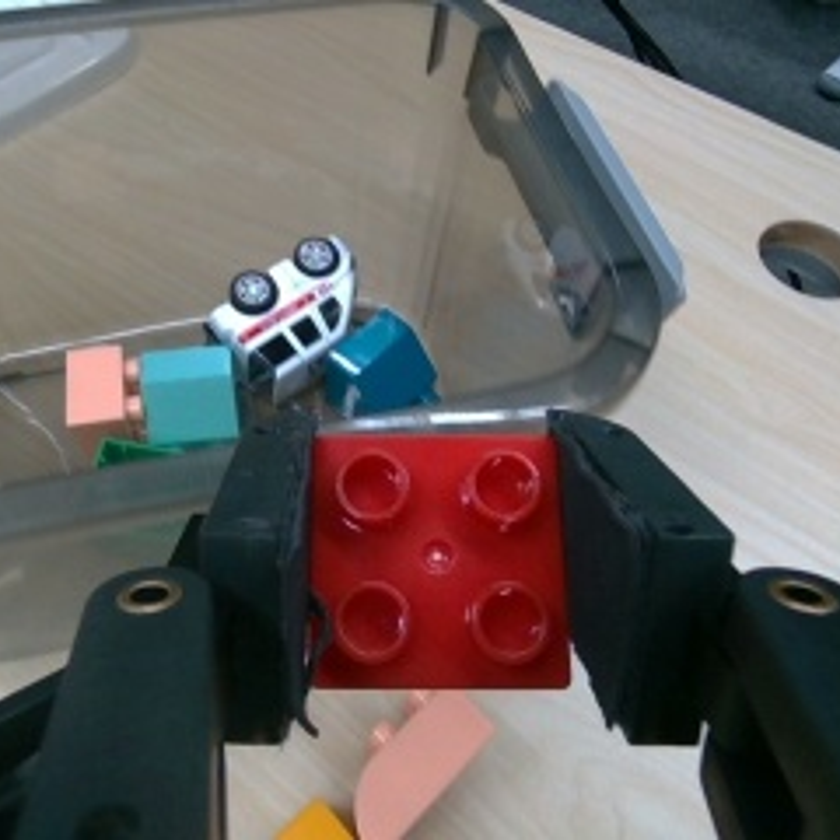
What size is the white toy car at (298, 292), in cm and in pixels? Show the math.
Actual span ~ 5.9 cm
Edge pixels: (245, 368), (337, 239)
Span in the image = sqrt((337 - 245)**2 + (368 - 239)**2) = 158 px
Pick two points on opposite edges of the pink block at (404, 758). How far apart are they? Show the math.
Actual span ~ 2.4 cm
Edge pixels: (374, 731), (441, 792)
Span in the image = sqrt((441 - 374)**2 + (792 - 731)**2) = 91 px
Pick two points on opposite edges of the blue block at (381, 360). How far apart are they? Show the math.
Actual span ~ 3.8 cm
Edge pixels: (326, 371), (425, 353)
Span in the image = sqrt((425 - 326)**2 + (371 - 353)**2) = 101 px
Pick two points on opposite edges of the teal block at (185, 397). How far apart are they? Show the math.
Actual span ~ 3.3 cm
Edge pixels: (146, 402), (236, 391)
Span in the image = sqrt((236 - 146)**2 + (402 - 391)**2) = 91 px
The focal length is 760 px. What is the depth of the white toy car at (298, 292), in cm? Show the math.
Depth = focal length * actual span / span in the image = 760 * 5.9 / 158 = 28.4 cm
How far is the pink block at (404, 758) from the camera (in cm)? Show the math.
Depth = focal length * actual span / span in the image = 760 * 2.4 / 91 = 20.0 cm
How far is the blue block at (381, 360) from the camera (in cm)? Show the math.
Depth = focal length * actual span / span in the image = 760 * 3.8 / 101 = 28.6 cm
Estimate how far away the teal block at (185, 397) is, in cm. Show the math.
Depth = focal length * actual span / span in the image = 760 * 3.3 / 91 = 27.6 cm
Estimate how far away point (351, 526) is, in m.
0.095
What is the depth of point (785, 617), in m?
0.065
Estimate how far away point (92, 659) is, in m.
0.061
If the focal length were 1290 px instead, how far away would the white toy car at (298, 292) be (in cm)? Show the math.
Depth = focal length * actual span / span in the image = 1290 * 5.9 / 158 = 48.2 cm
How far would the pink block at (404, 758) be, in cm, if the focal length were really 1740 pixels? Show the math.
Depth = focal length * actual span / span in the image = 1740 * 2.4 / 91 = 45.9 cm
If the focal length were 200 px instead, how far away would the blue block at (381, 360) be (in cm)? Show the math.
Depth = focal length * actual span / span in the image = 200 * 3.8 / 101 = 7.5 cm
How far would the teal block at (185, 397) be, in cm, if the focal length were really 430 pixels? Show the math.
Depth = focal length * actual span / span in the image = 430 * 3.3 / 91 = 15.6 cm
